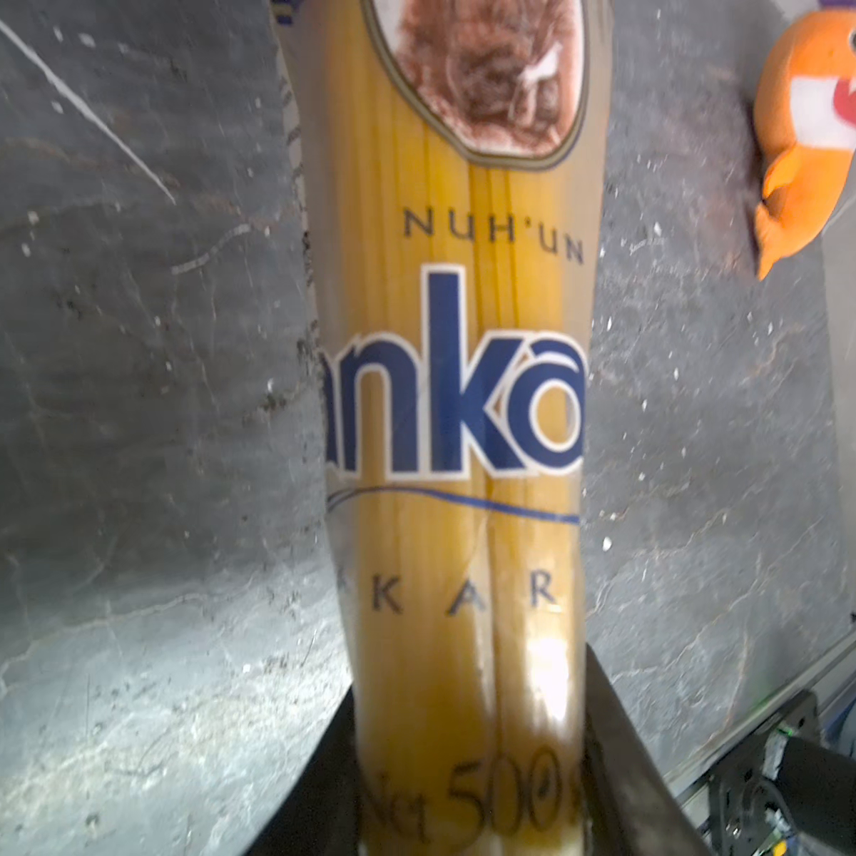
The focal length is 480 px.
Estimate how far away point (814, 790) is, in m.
0.364
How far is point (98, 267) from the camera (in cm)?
15.4
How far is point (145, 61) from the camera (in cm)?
16.7
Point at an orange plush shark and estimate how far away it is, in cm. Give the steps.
Position in the image: (823, 66)
Opposite edges: (755, 121), (852, 154)
Apparent size = sqrt((852 - 755)^2 + (154 - 121)^2) = 102 px
True size: about 9.4 cm
Distance = focal length * true size / apparent size = 480 * 9.4 / 102 = 44.2 cm
